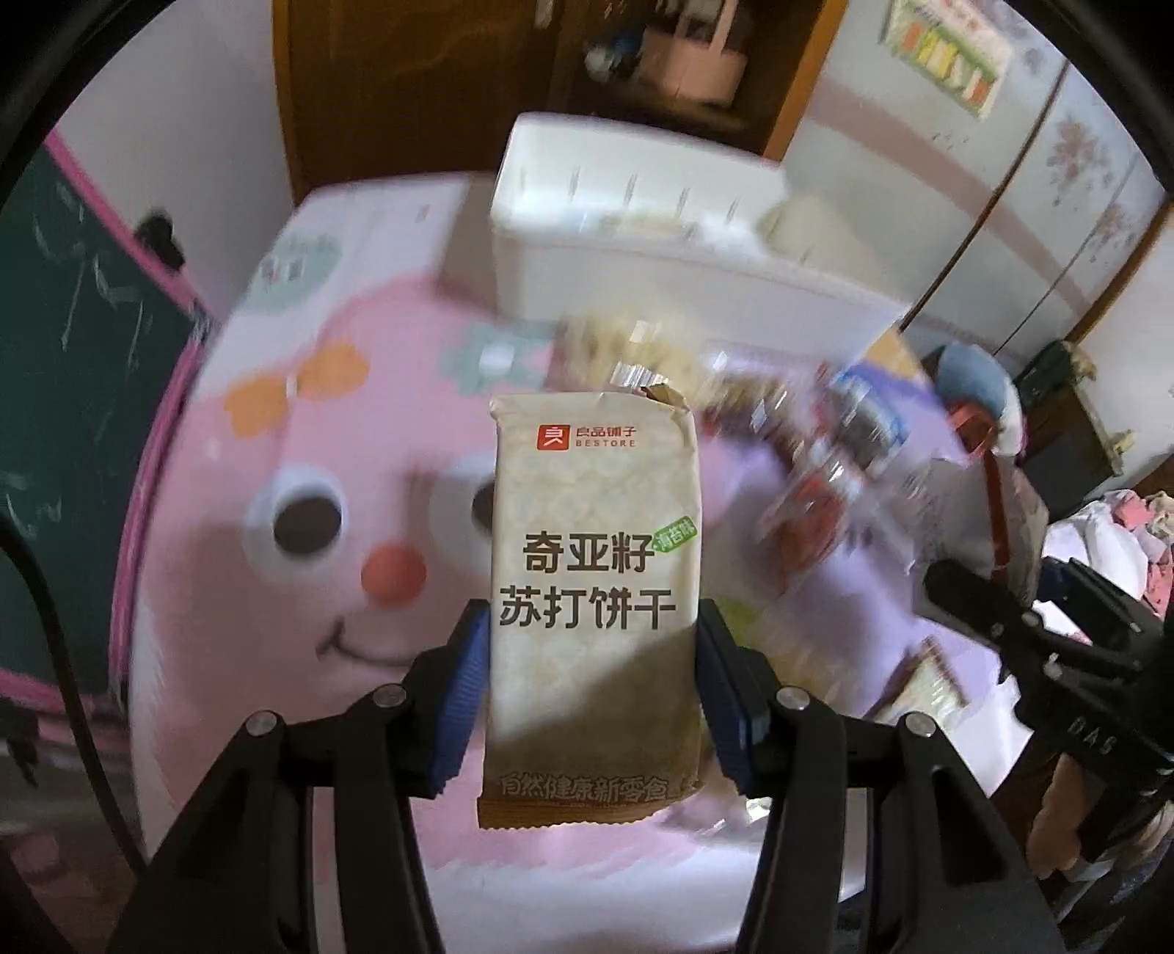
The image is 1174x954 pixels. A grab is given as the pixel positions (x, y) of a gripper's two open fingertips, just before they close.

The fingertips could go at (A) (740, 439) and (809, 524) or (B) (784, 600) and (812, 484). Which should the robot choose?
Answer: B

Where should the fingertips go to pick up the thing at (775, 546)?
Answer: [[759, 486], [823, 580]]

